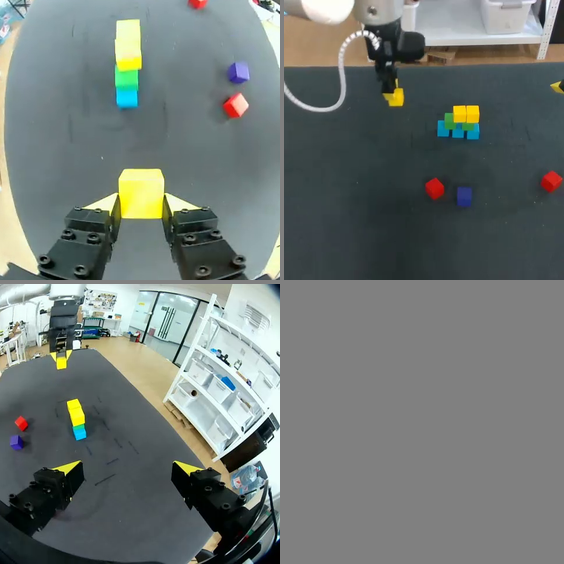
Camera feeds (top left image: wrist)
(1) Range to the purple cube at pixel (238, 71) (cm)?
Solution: 21.9 centimeters.
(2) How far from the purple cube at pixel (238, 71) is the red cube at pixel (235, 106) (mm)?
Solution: 69 millimeters.
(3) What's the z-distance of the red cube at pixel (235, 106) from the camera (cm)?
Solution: 22.1 centimeters.
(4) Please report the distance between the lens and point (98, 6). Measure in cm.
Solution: 25.2 centimeters.
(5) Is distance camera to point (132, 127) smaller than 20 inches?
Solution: Yep.
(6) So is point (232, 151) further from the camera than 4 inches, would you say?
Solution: Yep.
